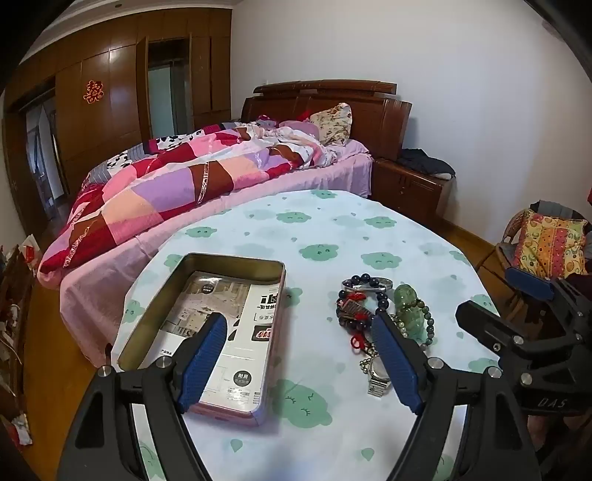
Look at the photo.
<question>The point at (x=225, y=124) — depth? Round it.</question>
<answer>The point at (x=225, y=124) sits about 198 centimeters away.</answer>
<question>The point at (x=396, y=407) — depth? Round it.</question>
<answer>18 centimeters or so.</answer>
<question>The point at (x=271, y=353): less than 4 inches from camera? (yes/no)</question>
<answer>no</answer>
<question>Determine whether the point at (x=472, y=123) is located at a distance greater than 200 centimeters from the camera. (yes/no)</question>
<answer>no</answer>
